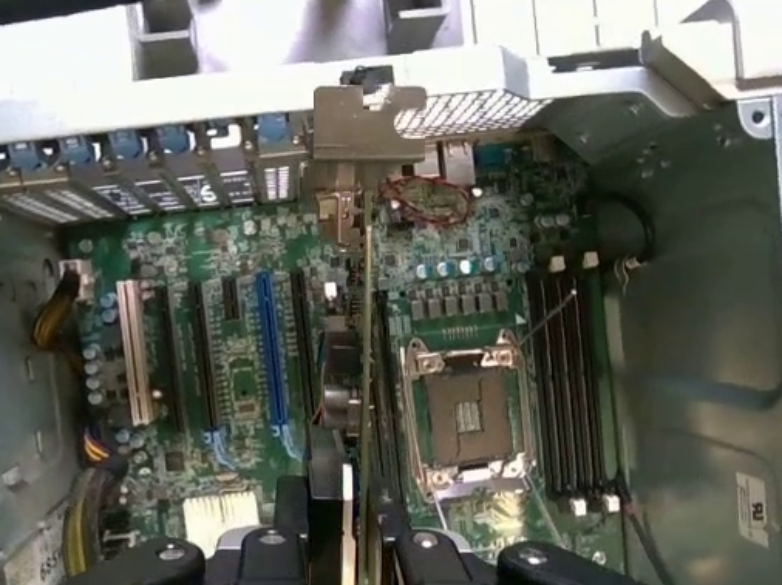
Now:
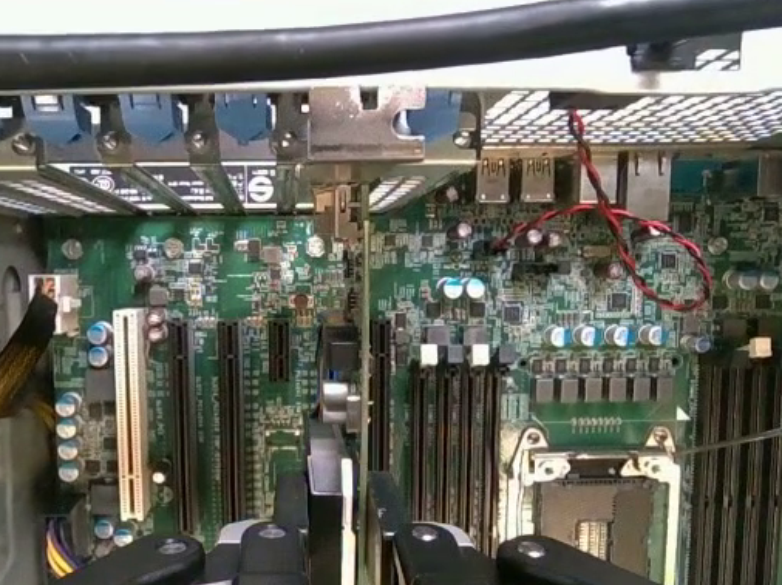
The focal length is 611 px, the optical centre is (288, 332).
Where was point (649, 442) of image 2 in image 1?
[499, 340]
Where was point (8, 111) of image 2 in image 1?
[50, 150]
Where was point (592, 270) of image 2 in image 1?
[442, 224]
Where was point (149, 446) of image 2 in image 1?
[148, 376]
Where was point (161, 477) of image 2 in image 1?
[159, 394]
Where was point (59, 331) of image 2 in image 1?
[82, 297]
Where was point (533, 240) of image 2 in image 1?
[394, 206]
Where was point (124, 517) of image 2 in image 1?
[135, 423]
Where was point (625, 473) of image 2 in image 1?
[484, 364]
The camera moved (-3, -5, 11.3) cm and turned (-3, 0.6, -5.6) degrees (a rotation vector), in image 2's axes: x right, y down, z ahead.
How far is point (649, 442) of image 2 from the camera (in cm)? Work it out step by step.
In image 1: (499, 340)
Lens distortion: small
With the camera's turn undone = (499, 340) rotated by (3, -0.6, 5.6) degrees = (492, 328)
Parallax in x = 492 - 649 = -157 px
Pixels from centre = 492 - 288 = 204 px
Depth = (focal length × move right - pixels from centre × move ahead) / parallax = (611 × (-3) - 204 × 11.3) / (-157) = (-1833 - 2305.2) / (-157) = -4138.2 / (-157) = 26.4 cm
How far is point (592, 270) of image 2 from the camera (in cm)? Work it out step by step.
In image 1: (442, 224)
Lens distortion: small
With the camera's turn undone = (442, 224) rotated by (3, -0.6, 5.6) degrees = (448, 206)
Parallax in x = 448 - 592 = -144 px
Pixels from centre = 448 - 288 = 160 px
Depth = (focal length × move right - pixels from centre × move ahead) / parallax = (611 × (-3) - 160 × 11.3) / (-144) = (-1833 - 1808) / (-144) = -3641 / (-144) = 25.3 cm
